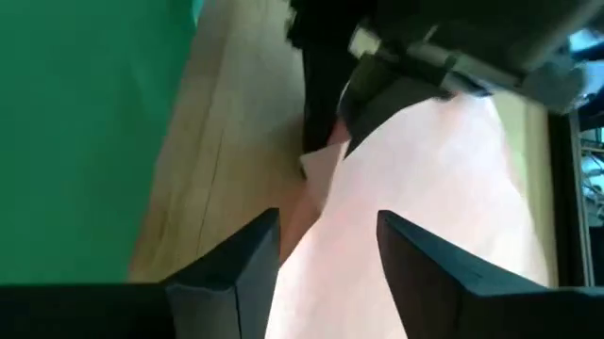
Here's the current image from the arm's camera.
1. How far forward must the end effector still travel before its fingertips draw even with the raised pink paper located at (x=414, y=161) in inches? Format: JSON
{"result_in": 4.7}
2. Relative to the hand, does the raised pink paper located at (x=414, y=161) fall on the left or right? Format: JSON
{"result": "right"}
